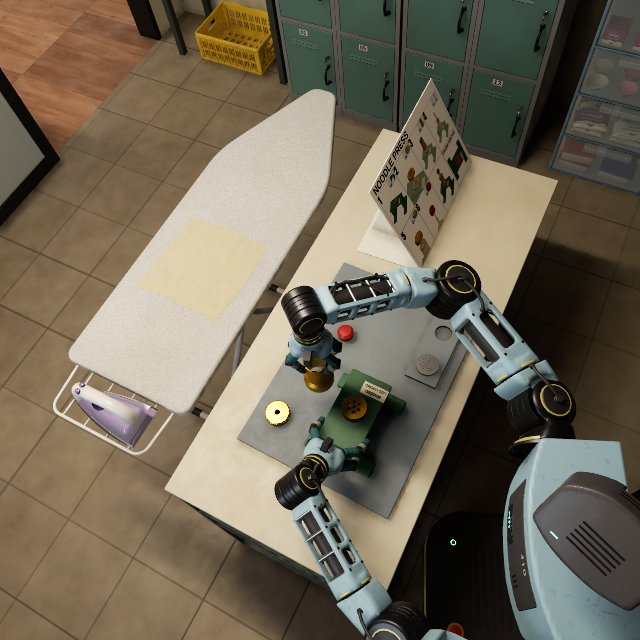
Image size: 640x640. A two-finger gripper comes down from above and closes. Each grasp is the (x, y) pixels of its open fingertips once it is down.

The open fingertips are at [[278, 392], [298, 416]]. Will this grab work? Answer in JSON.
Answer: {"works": false, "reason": "slips"}

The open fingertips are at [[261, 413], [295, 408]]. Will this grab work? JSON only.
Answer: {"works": true}

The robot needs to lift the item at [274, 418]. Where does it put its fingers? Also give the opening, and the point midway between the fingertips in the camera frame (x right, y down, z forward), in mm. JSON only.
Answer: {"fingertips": [[261, 420], [293, 406]], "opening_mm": 85, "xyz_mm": [-102, 227, 1443]}

